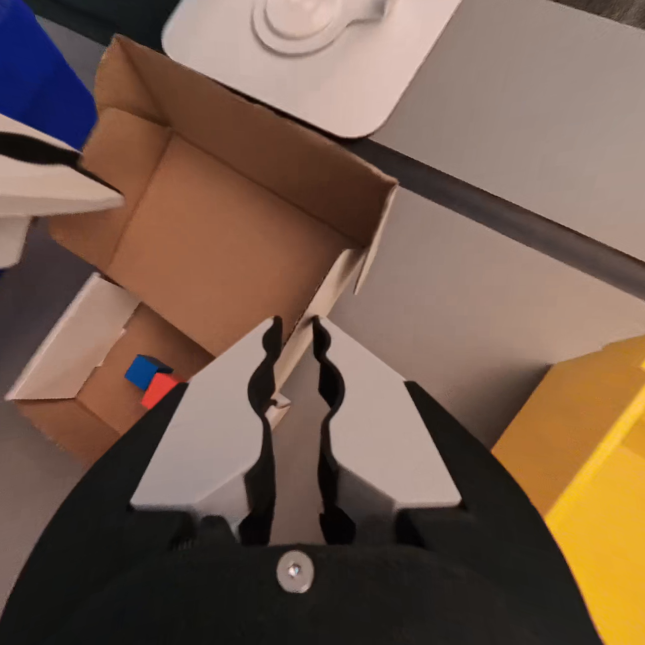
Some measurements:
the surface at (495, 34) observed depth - 28.1 centimetres
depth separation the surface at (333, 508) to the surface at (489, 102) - 5.5 centimetres
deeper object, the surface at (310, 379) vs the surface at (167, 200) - the surface at (310, 379)
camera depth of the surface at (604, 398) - 14.4 centimetres
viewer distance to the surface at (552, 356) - 22.9 centimetres
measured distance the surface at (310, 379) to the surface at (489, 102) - 25.0 centimetres
